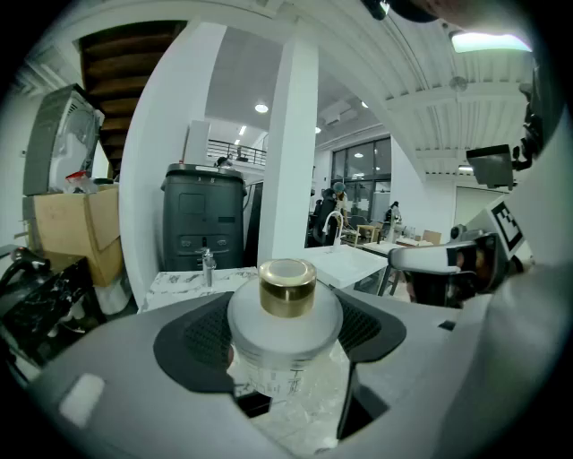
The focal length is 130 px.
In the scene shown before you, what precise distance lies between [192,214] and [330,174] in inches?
286.51

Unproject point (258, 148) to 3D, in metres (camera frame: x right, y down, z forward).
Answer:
(-1.279, -3.660, 5.683)

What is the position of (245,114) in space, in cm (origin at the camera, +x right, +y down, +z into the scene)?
(-158.5, -446.7, 431.1)

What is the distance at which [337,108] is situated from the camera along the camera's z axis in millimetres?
4182

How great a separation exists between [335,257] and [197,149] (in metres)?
2.03

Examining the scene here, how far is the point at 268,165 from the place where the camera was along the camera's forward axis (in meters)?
0.79

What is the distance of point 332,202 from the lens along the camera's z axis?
1.80 metres

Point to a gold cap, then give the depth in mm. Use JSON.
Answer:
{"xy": [286, 290], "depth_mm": 60}

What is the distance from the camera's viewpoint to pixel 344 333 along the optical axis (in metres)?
0.07

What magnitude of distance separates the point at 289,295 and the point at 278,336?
0.080 ft

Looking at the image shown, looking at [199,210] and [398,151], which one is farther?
[398,151]

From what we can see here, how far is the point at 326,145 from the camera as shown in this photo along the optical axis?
20.402ft

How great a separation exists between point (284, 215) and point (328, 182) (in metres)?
6.88

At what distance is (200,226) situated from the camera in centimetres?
77.3

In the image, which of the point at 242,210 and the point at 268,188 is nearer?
the point at 268,188

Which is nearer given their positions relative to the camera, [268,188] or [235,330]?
[235,330]

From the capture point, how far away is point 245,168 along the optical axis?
5.46m

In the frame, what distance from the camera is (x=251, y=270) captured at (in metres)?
0.64
